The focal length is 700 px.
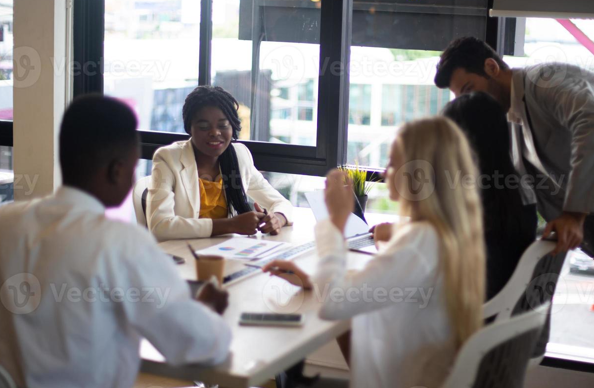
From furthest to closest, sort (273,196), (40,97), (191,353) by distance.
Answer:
(40,97)
(273,196)
(191,353)

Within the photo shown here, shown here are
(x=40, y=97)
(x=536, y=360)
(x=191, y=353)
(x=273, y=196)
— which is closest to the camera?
(x=191, y=353)

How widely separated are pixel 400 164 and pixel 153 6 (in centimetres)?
267

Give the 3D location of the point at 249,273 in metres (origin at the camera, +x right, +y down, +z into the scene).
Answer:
(-0.14, 0.24, 2.12)

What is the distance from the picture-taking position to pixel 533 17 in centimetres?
297

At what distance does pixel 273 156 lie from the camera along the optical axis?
3.67 metres

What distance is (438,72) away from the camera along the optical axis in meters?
2.51

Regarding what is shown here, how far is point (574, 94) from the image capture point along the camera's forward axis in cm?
227

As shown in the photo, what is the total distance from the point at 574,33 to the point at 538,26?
0.53ft

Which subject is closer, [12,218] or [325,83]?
[12,218]

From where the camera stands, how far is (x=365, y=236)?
2.64m

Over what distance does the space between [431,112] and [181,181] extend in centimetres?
132

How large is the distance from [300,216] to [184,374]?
5.62ft

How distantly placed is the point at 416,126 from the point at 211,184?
61.0 inches

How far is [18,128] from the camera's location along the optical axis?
13.0 ft

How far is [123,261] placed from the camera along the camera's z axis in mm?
1331

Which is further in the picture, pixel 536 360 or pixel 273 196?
pixel 273 196

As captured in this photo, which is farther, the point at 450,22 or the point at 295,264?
the point at 450,22

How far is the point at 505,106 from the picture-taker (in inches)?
101

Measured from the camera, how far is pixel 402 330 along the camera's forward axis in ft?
5.37

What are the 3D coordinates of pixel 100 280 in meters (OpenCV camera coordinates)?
(-0.37, 0.16, 1.33)

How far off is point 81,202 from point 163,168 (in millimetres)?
1484

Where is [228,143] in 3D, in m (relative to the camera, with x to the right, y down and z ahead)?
(-0.30, -0.22, 3.08)
